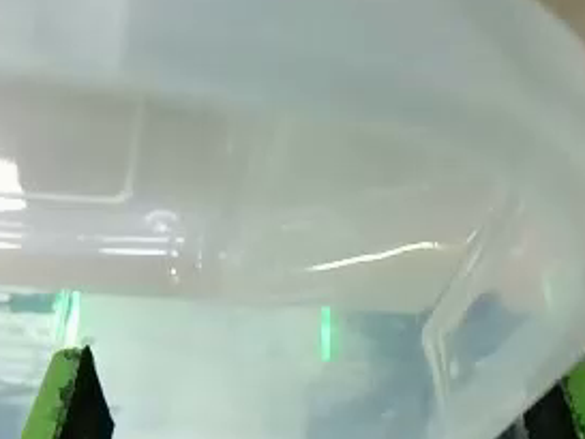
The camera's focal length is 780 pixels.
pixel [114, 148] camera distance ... 183 millimeters
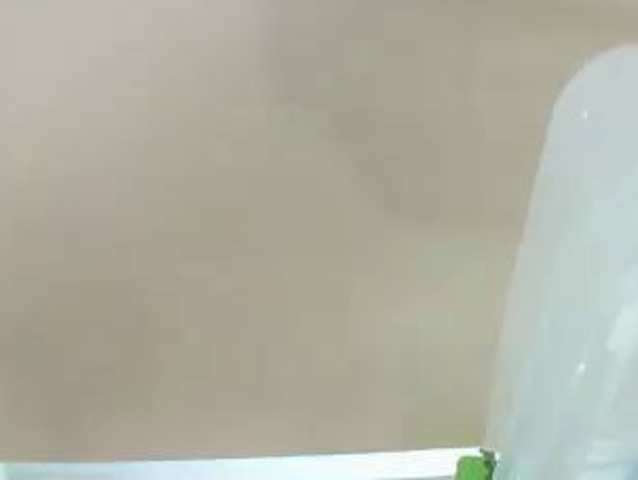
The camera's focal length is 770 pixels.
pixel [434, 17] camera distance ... 266 millimeters
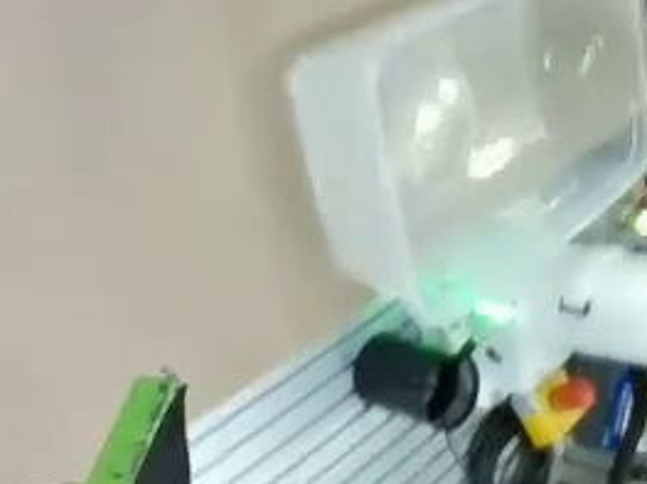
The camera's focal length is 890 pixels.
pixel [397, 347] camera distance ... 881 millimeters
